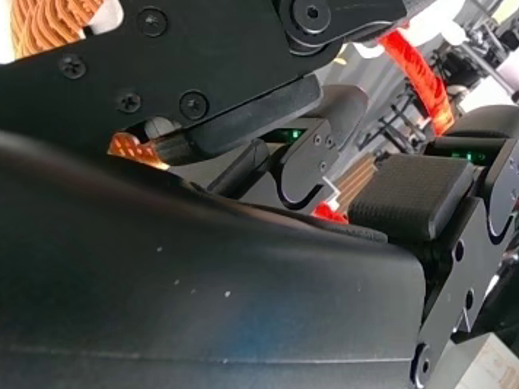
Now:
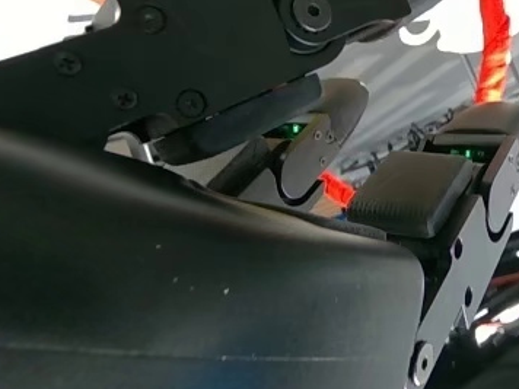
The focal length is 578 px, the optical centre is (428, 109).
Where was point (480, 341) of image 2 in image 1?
out of view
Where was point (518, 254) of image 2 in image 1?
out of view
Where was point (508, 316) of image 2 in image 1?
out of view
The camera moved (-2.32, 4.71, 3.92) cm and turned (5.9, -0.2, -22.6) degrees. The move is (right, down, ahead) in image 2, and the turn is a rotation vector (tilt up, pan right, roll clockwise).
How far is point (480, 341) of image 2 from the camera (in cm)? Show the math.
Same point in image 1: out of view, so can't triangulate
Estimated depth ~ 456.2 cm
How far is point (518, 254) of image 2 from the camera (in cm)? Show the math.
Same point in image 1: out of view, so can't triangulate
Estimated depth ~ 562.6 cm
